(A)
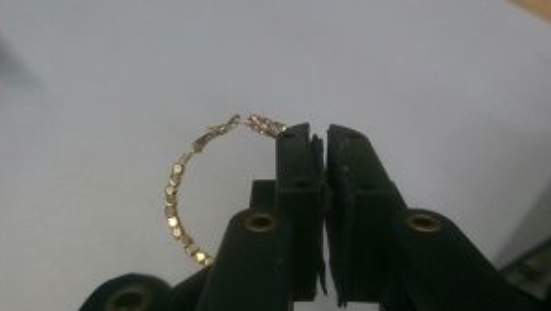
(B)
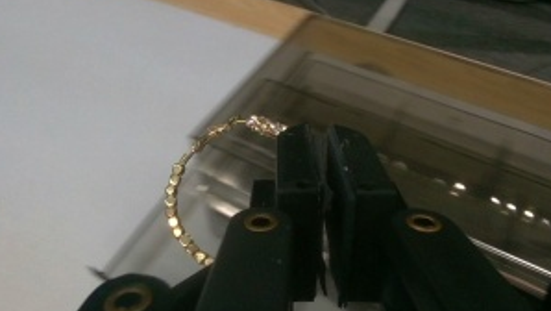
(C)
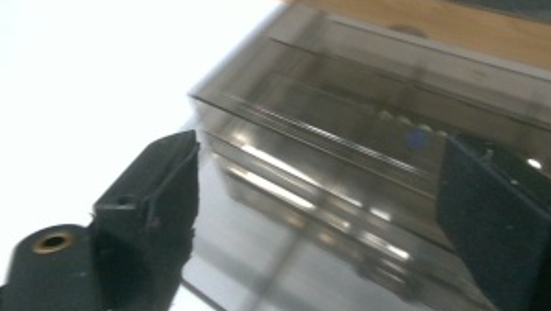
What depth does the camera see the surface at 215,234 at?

27.4 centimeters

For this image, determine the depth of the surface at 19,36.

45.2 centimeters

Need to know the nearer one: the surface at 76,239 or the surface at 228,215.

the surface at 76,239

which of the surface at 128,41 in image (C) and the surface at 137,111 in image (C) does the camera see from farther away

the surface at 128,41 in image (C)

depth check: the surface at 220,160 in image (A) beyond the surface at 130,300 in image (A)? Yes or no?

yes

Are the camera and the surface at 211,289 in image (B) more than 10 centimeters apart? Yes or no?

no

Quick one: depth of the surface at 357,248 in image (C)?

23.9 centimeters

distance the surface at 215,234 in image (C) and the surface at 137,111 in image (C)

14.5 centimeters

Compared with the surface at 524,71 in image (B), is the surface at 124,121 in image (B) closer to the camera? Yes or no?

yes

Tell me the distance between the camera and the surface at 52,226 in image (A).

21.3 centimeters

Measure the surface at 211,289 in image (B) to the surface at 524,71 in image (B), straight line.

156.8 centimeters

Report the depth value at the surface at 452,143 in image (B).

27.0 centimeters

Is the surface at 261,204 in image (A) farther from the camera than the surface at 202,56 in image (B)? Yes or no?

no

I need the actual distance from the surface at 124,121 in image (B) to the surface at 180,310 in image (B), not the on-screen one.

31.4 centimeters

